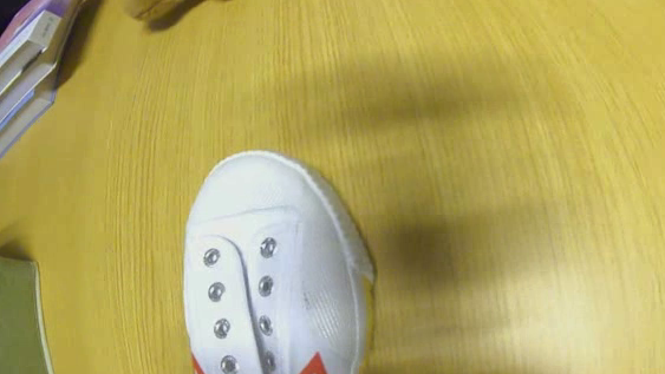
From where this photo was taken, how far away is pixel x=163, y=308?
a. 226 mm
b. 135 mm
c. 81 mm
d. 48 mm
a
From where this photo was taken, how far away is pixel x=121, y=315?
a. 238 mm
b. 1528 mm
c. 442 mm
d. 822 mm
a
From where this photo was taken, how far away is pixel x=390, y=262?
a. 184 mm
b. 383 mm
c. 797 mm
a
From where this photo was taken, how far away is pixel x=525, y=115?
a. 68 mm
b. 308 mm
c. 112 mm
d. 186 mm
d
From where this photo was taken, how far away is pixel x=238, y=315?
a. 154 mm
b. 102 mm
a
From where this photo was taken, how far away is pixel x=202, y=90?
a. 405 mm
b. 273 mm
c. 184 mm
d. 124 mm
b
